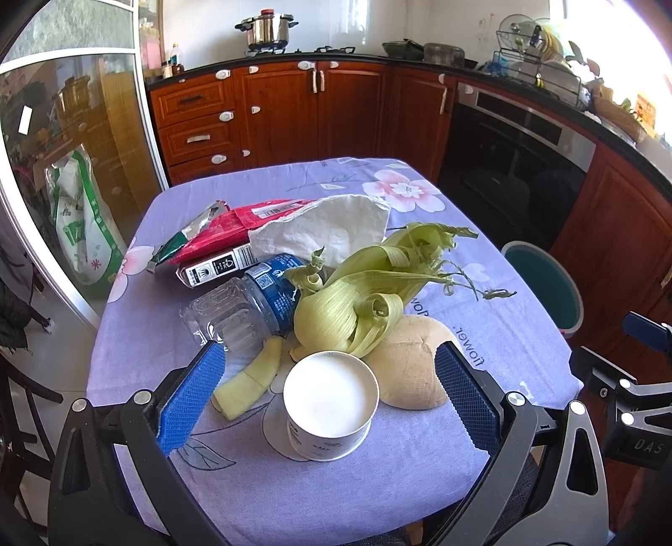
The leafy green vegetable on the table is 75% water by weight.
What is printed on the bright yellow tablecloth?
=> The tablecloth is light purple, not bright yellow, and it is printed with flowers and some lettering.
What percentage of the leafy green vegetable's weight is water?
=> Water makes up 75% of the leafy green vegetable's weight.
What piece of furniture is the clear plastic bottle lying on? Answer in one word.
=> Table
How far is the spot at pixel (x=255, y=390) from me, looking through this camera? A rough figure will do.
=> Approximately 20 cm
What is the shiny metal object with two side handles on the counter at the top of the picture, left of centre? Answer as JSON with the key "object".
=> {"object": "pot"}
